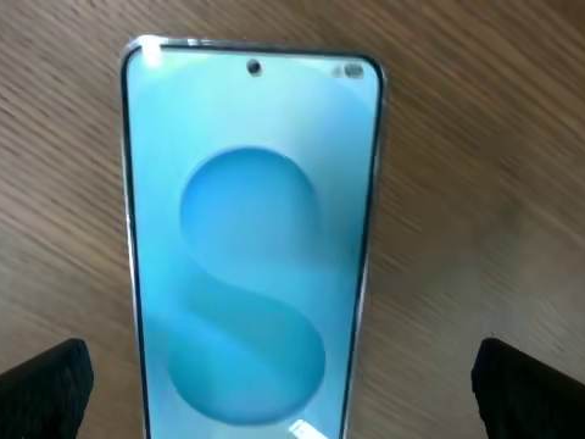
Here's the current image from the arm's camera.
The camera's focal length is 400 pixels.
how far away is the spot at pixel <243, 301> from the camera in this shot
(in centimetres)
Roughly 12.1cm.
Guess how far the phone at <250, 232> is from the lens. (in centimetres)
Roughly 11.5cm.
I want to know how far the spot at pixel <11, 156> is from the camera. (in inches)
Roughly 4.4in.
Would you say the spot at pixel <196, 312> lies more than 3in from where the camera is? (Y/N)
Y.
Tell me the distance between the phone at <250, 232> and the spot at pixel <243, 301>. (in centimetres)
Roughly 2.3cm.
